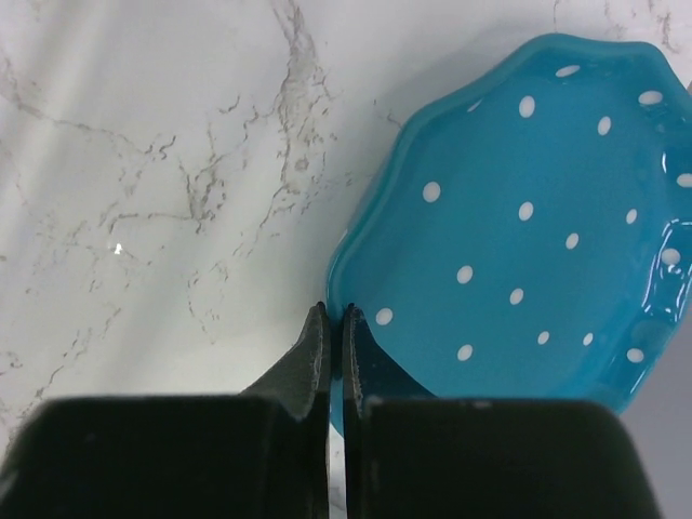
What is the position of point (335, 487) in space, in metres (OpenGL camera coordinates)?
(-0.002, -0.049, -0.091)

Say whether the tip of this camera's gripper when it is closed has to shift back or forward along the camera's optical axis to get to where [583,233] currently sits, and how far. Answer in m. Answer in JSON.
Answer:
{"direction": "forward", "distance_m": 0.036}

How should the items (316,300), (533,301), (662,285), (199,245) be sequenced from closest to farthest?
1. (199,245)
2. (316,300)
3. (533,301)
4. (662,285)

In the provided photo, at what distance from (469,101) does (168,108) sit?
0.323 ft

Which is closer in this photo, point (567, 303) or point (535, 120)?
point (535, 120)

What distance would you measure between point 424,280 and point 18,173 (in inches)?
5.14

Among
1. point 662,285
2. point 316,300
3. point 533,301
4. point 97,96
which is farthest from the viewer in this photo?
point 662,285

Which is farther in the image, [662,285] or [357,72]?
[662,285]

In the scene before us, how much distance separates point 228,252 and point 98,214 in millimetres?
39

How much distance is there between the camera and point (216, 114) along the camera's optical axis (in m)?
0.123

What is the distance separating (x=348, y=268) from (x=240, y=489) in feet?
0.395

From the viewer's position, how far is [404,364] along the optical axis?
171 millimetres

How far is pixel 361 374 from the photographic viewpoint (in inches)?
3.47

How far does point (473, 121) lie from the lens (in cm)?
15.0

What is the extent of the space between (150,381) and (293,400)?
0.291 feet

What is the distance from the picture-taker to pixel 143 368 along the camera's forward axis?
0.139m

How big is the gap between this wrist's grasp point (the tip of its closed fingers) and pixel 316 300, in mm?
13

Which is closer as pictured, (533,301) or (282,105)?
(282,105)

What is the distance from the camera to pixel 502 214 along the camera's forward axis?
0.165m

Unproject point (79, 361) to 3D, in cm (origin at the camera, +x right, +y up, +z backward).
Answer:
(-8.2, -3.2, -13.0)

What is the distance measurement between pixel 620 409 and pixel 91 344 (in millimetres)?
239

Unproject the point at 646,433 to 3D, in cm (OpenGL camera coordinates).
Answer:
(16.3, -9.3, -22.5)

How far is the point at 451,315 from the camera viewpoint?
0.171m

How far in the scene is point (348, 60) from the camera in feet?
0.437

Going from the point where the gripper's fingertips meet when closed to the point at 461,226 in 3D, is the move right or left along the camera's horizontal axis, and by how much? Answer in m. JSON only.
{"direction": "right", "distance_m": 0.046}

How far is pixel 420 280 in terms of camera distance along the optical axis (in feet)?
0.529

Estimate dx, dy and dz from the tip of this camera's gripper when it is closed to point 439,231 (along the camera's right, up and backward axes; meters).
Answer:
(0.037, 0.031, -0.009)
